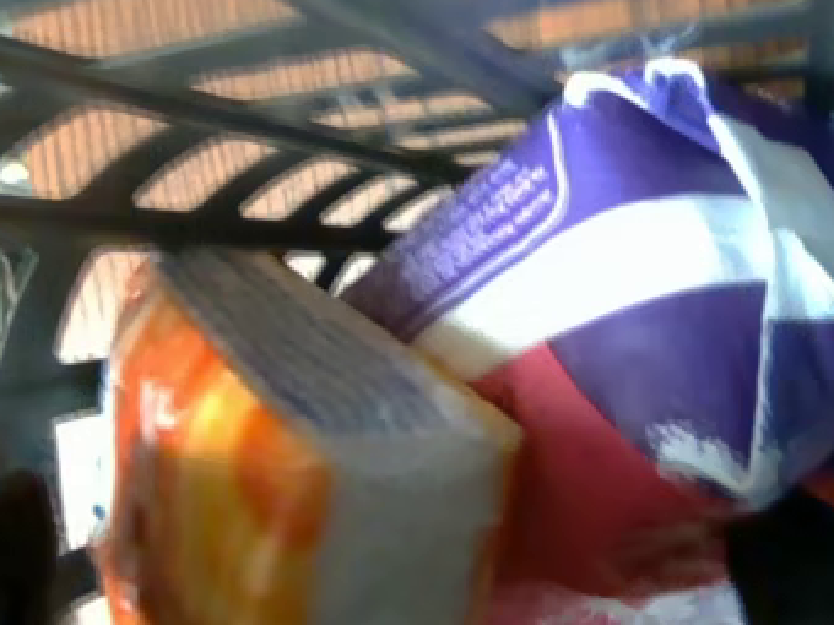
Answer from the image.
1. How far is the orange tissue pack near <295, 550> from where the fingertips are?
Around 3 centimeters to the orange tissue pack near <295, 550>.
